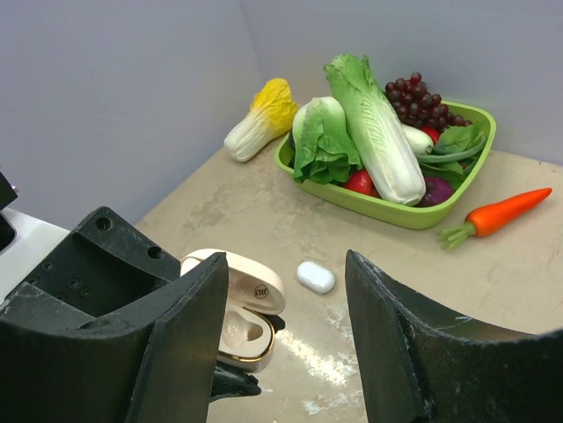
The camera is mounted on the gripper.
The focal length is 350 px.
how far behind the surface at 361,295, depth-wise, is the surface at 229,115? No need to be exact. 80cm
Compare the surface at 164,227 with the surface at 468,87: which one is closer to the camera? The surface at 468,87
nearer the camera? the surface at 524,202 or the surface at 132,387 The surface at 132,387
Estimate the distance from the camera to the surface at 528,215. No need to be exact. 55cm
